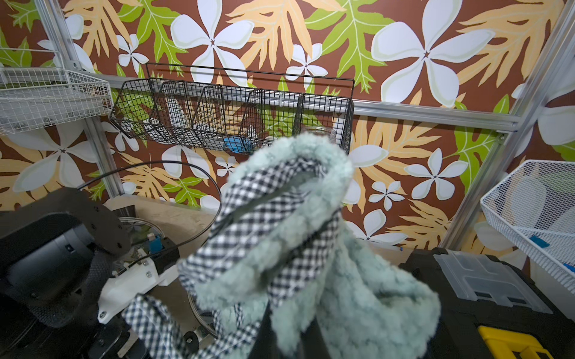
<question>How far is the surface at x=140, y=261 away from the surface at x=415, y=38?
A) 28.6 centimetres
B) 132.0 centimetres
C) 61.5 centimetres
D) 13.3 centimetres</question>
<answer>C</answer>
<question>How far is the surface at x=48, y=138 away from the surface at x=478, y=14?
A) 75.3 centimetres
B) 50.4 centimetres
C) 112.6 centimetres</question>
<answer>C</answer>
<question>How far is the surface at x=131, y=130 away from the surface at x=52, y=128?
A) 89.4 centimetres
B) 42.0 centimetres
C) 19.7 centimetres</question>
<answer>C</answer>
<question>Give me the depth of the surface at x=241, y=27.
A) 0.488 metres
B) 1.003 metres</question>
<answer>A</answer>
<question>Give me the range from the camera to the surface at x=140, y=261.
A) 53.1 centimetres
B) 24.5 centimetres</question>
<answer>B</answer>
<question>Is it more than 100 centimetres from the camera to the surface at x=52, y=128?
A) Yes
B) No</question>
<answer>B</answer>
